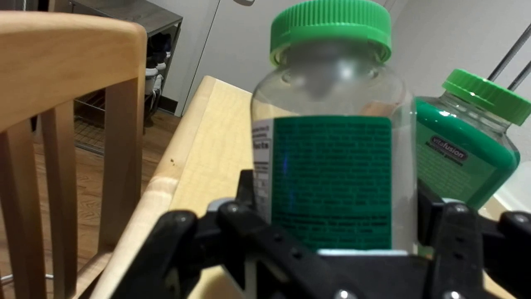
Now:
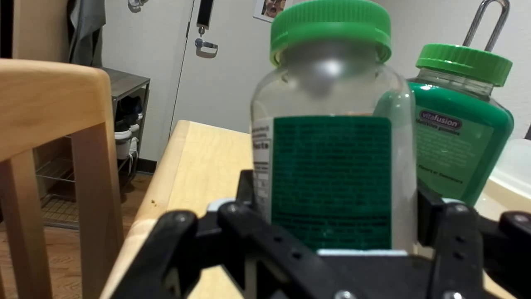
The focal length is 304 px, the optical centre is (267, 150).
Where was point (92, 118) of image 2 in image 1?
[127, 73]
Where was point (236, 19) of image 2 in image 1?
out of view
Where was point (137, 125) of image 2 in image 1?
[164, 64]
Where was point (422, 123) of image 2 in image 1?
[430, 146]
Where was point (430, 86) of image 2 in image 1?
[448, 113]
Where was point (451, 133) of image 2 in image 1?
[455, 163]
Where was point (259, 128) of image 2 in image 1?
moved
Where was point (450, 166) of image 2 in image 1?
[446, 191]
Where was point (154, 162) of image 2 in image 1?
[175, 103]
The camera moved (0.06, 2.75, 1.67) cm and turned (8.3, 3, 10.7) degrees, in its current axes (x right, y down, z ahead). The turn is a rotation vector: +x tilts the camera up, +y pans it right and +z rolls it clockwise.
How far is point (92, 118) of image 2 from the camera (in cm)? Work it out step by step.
Same point in image 1: (127, 73)
Lens distortion: small
Without the rotation = (127, 73) rotated by (-8.3, -3, -10.7) degrees = (102, 146)
Parallax in y = 146 - 118 = 28 px
Pixels from centre = 146 - 150 = -4 px
Depth = (focal length · move down - pixels from centre · move ahead) / parallax = (304 · 2.75 - (-4) · 1.67) / 28 = (836 - (-6.68)) / 28 = 842.68 / 28 = 30.1 cm
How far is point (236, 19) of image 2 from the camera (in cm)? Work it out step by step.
Same point in image 1: out of view, so can't triangulate
Depth by eye ≈ 195.1 cm
